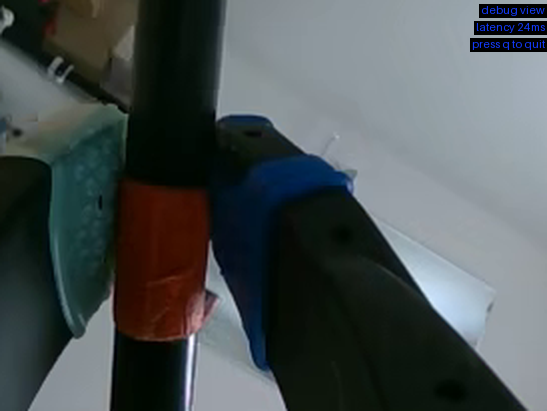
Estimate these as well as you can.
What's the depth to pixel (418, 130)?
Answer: 2.2 m.
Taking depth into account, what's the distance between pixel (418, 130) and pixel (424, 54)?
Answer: 0.4 m.
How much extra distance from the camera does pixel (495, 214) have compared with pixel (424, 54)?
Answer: 0.6 m.
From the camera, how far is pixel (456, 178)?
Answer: 2.4 m.
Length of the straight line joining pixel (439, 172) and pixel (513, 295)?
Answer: 0.5 m.
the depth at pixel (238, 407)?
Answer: 2.3 m.
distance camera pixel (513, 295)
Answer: 2.5 m.
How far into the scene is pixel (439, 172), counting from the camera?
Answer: 2.4 m.
